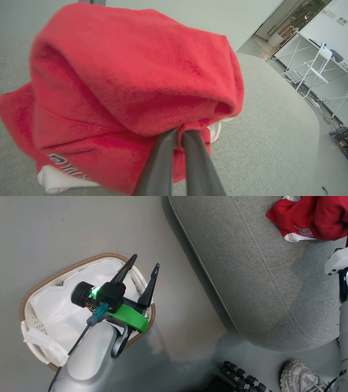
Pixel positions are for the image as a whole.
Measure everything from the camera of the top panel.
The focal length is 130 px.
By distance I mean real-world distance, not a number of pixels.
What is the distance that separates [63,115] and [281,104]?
49.5 cm

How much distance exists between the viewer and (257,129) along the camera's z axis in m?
0.254

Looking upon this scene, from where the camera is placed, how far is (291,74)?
9.227 feet

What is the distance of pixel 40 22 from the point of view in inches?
15.14

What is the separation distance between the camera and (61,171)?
9.2 cm

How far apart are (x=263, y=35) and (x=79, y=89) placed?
546.9 centimetres

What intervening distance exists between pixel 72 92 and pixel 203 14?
2.357 ft

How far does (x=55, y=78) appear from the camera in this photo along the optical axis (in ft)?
0.209

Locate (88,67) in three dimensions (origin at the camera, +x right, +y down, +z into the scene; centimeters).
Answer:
(-3.9, -1.4, 6.0)

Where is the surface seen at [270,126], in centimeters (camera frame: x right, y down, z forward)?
(20.8, 6.2, 28.2)

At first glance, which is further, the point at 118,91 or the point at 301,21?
the point at 301,21

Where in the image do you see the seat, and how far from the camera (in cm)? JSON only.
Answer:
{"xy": [272, 123], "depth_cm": 29.6}

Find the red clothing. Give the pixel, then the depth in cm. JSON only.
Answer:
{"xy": [131, 82], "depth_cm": 6.5}

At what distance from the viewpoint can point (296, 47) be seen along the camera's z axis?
2.894 meters

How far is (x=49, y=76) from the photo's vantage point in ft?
0.206

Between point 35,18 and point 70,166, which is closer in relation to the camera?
point 70,166

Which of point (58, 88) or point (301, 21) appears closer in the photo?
point (58, 88)

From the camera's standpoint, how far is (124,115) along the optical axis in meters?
0.074

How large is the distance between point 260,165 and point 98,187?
0.219m
